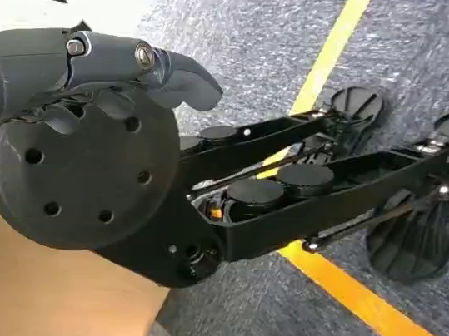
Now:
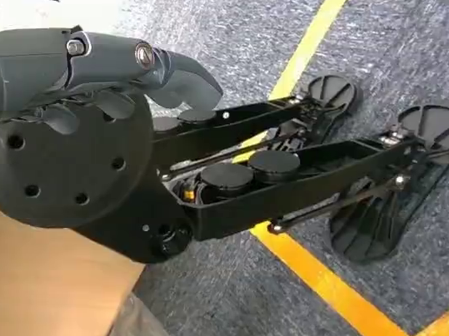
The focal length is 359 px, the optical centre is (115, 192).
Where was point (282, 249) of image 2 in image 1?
[316, 270]
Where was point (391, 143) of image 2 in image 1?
[431, 151]
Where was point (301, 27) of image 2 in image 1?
[318, 42]
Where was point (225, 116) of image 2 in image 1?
[246, 132]
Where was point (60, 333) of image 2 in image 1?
out of view
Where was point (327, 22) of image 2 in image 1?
[346, 35]
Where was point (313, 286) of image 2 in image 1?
[354, 310]
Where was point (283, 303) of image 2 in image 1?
[321, 329]
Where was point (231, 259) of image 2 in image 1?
[260, 282]
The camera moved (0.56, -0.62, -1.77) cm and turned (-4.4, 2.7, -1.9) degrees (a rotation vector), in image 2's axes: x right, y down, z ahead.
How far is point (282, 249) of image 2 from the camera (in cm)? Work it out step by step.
In image 1: (316, 270)
Lens distortion: small
Corrected for the turn = (316, 270) rotated by (4.4, -2.7, 1.9) degrees = (290, 246)
Disparity in x = 290 - 282 = 8 px, too small to triangulate
Depth ~ 65.9 cm
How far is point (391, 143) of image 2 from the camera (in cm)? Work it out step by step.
In image 1: (431, 151)
Lens distortion: too large to triangulate
Depth ~ 45.6 cm
